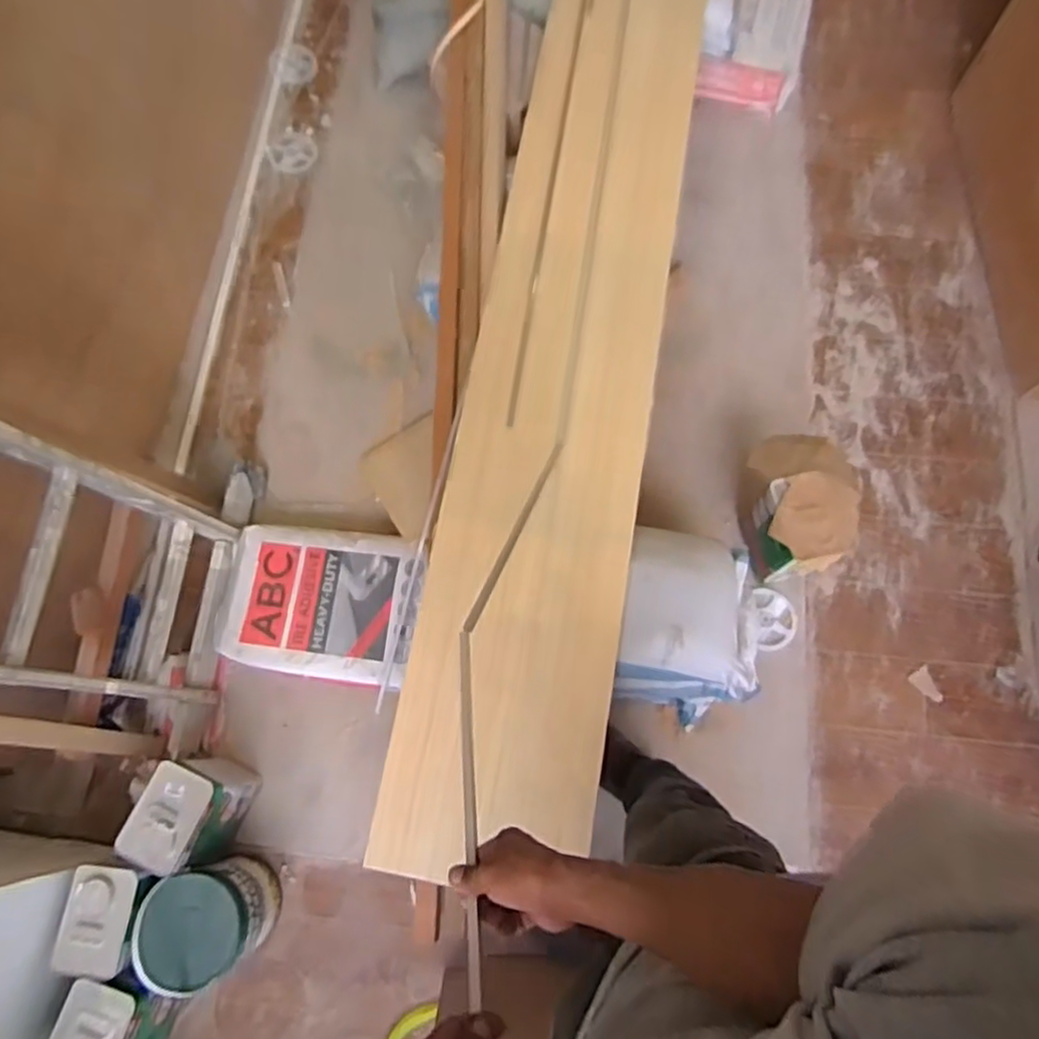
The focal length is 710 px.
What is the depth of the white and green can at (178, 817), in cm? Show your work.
Opposite edges: (216, 758), (155, 876)
Physical size ≈ 23.5 cm
Apparent size = sqrt((216 - 155)^2 + (876 - 758)^2) = 133 px
Depth = focal length * physical size / apparent size = 710 * 23.5 / 133 = 125.5 cm
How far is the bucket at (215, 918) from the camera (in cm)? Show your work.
Opposite edges: (135, 977), (272, 866)
Physical size ≈ 29.8 cm
Apparent size = sqrt((272 - 135)^2 + (977 - 866)^2) = 176 px
Depth = focal length * physical size / apparent size = 710 * 29.8 / 176 = 120.2 cm
